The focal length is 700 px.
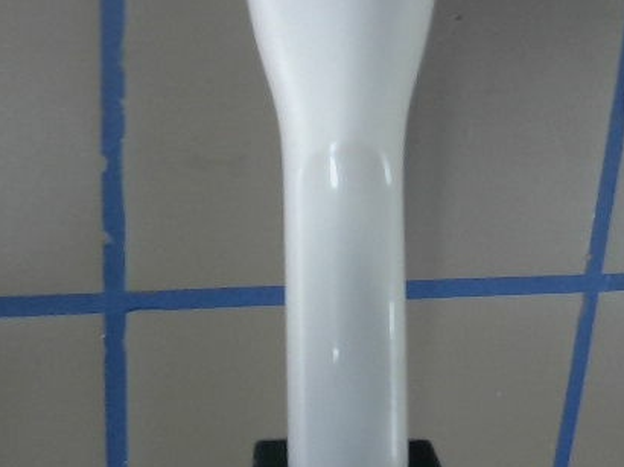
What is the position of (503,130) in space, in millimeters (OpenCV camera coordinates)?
(92, -50, 341)

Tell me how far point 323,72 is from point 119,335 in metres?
0.23

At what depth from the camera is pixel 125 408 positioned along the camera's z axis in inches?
13.11

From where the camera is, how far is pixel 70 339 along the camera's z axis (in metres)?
0.32

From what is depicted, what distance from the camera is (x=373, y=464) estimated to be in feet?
0.43

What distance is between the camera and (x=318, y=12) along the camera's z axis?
125 millimetres

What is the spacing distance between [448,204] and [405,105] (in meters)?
0.22

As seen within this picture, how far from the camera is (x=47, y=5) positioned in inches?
10.97

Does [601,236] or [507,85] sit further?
[601,236]

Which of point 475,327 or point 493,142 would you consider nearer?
point 493,142

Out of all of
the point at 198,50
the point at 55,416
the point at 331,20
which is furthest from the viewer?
the point at 55,416

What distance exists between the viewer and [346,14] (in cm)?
12.5

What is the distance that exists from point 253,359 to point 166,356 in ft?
0.14

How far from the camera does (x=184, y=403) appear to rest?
13.37 inches

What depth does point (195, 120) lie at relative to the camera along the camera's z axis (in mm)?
305

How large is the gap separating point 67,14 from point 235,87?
0.07 metres

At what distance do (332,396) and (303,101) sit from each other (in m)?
0.06

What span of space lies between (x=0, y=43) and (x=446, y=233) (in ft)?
0.71

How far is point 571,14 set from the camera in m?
0.33

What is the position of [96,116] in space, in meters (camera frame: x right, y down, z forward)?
(-0.091, -0.049, 0.294)

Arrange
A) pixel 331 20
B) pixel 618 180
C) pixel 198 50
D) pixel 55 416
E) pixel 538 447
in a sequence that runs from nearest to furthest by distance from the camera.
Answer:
pixel 331 20, pixel 198 50, pixel 55 416, pixel 618 180, pixel 538 447

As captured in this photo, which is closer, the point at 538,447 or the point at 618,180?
the point at 618,180

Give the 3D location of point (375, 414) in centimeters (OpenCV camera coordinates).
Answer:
(1.2, 3.3, 13.0)
